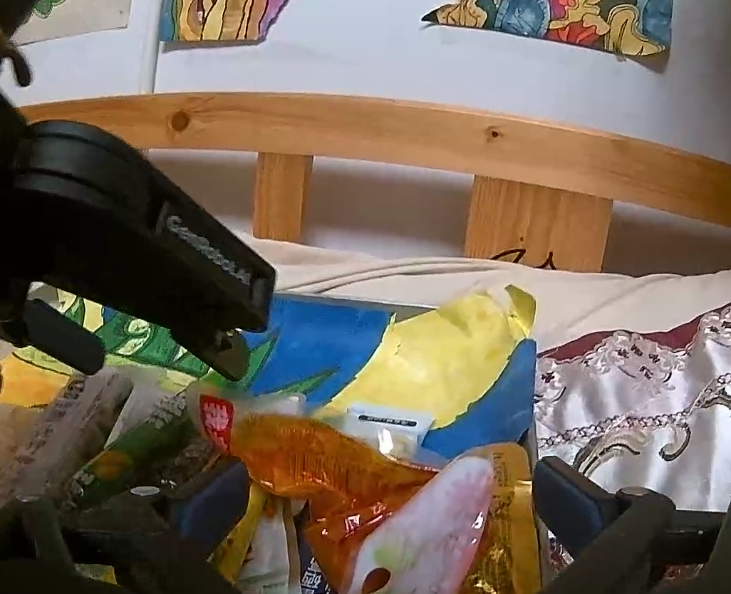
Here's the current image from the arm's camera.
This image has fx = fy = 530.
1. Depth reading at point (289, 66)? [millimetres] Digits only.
500
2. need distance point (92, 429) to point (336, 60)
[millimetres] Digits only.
413
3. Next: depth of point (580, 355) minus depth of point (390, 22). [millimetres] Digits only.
-176
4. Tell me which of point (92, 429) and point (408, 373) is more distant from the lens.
point (408, 373)
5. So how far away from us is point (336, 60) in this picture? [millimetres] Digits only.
489
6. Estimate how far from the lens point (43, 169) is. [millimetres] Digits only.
95
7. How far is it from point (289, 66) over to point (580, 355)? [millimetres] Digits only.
393
